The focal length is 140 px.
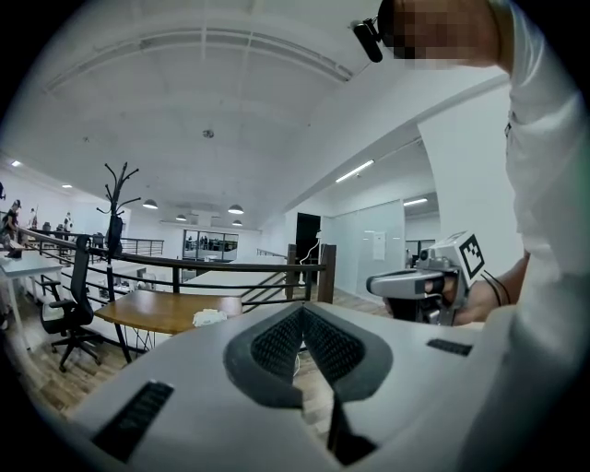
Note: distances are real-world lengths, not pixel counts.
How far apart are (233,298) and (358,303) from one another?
295.4 cm

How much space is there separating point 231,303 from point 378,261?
3.21m

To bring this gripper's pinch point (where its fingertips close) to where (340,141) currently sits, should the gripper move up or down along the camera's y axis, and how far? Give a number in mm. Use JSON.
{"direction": "up", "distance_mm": 1210}

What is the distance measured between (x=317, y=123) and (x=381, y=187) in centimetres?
214.7

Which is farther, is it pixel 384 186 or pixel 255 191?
pixel 255 191

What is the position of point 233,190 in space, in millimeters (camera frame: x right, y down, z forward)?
(-2657, -1893, 5313)

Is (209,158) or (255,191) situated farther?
(255,191)

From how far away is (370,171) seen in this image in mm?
3121

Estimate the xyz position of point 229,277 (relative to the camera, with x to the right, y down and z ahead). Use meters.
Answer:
(-1.377, 0.825, 2.562)

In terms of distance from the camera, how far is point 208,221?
21.235 feet

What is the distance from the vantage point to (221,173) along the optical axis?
416.3 centimetres

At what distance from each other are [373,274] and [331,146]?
2.97m

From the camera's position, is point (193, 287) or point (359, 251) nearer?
point (193, 287)

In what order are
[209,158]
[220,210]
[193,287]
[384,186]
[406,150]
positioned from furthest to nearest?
[220,210]
[209,158]
[384,186]
[406,150]
[193,287]

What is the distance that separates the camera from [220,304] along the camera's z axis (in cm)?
95.1

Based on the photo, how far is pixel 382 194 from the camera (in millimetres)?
3063

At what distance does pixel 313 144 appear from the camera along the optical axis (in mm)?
2114

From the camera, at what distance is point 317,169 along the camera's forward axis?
1940 millimetres

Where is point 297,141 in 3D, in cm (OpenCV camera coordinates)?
(-1.4, -219.4, 286.3)

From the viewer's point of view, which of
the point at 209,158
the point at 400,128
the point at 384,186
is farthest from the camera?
the point at 209,158

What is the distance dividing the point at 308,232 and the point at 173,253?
7261 mm

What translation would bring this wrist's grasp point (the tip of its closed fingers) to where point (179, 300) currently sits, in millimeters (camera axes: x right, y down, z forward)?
(-947, 463, 735)

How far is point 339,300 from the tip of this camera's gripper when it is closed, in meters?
3.60

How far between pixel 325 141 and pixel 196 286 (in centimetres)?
242.2

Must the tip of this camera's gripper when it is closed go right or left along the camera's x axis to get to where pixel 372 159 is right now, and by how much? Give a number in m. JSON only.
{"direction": "right", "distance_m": 0.781}

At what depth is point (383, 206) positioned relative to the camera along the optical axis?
308.5 cm

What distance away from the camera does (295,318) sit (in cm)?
9.4
